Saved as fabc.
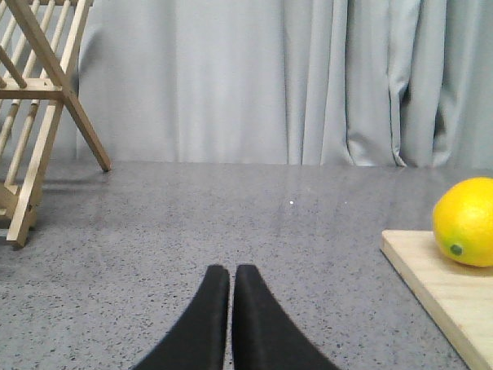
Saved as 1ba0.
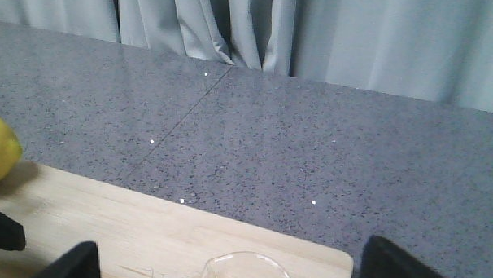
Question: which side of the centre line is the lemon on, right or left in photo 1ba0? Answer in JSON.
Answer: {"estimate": "left"}

